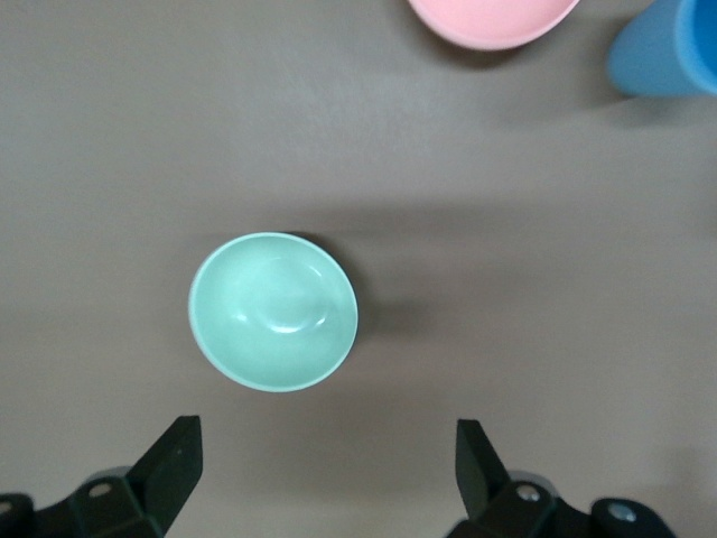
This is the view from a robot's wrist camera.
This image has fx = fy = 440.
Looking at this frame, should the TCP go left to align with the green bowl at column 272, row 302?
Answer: yes
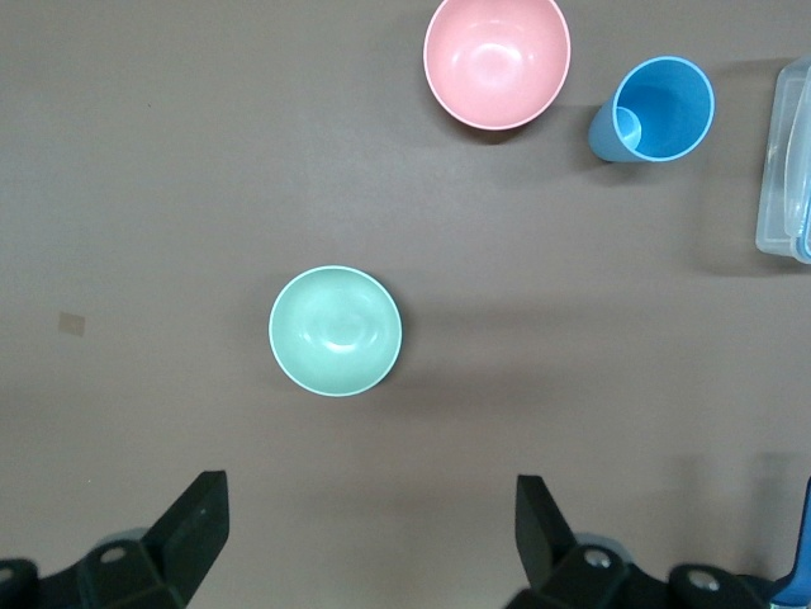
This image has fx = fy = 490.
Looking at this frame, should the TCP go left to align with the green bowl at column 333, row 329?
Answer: yes
